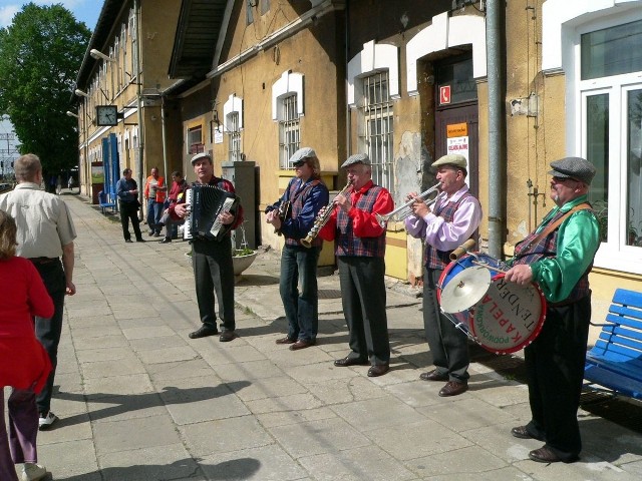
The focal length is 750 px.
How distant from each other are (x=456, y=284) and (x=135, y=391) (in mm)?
2898

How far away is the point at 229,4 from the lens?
16250 millimetres

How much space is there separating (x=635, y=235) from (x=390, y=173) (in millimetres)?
4349

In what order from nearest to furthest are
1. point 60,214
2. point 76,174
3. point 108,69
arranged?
point 60,214 < point 108,69 < point 76,174

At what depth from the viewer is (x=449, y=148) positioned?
870 cm

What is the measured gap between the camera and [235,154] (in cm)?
1691

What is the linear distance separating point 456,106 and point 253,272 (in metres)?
4.59

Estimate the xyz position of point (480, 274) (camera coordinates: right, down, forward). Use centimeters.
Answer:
(91, 19, 424)

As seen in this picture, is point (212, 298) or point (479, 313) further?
point (212, 298)

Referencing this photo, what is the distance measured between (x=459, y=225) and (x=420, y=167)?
152 inches

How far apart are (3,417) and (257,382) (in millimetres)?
2488

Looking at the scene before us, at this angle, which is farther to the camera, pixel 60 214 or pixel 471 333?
pixel 60 214

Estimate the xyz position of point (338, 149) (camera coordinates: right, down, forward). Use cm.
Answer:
(26, -133, 1095)

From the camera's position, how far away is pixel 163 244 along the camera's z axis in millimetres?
16984

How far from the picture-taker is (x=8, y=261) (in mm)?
3928

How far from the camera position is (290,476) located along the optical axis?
4.22 metres

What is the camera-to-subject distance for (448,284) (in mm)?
4457

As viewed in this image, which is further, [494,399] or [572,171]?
[494,399]

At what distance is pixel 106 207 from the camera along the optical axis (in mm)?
32469

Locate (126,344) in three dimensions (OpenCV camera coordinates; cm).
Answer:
(-195, 104, 751)

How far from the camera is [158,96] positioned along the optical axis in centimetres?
2272

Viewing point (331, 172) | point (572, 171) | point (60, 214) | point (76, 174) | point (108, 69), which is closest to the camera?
point (572, 171)

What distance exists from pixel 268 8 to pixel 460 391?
1023cm
